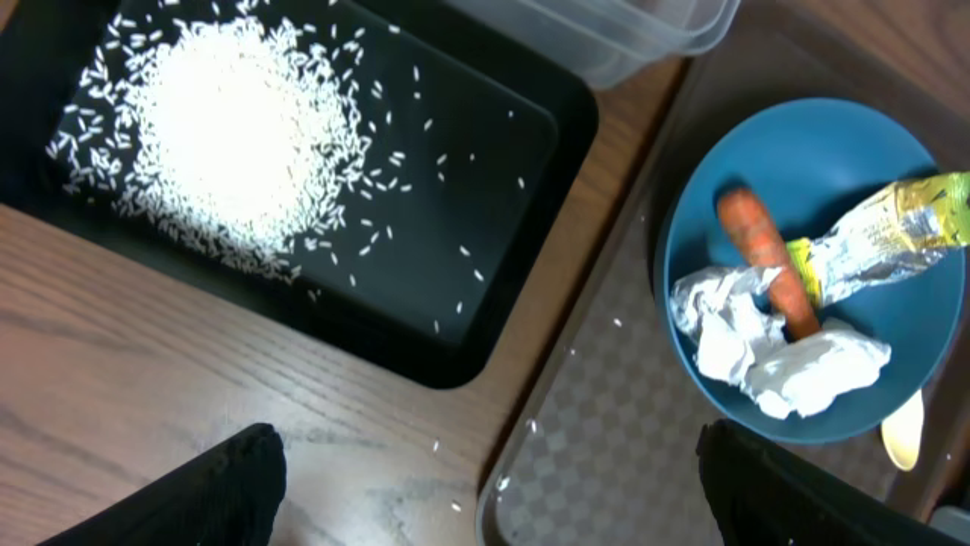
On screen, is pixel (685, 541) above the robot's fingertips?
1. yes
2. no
2.
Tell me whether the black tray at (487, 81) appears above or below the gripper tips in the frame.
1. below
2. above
2.
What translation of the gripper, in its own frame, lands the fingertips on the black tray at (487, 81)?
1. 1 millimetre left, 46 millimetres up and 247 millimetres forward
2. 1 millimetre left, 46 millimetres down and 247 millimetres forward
1.
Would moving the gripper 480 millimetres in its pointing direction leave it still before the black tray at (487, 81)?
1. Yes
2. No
2.
